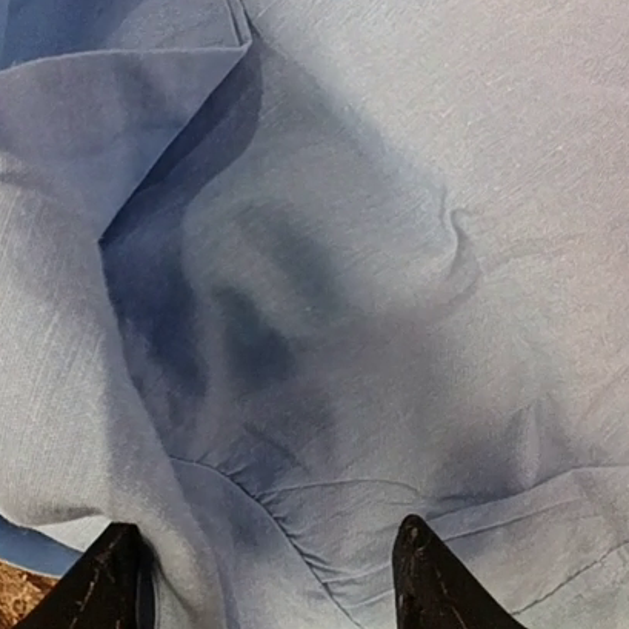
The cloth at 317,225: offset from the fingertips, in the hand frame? right by 1.2 centimetres, then up by 4.5 centimetres, then forward by 5.4 centimetres
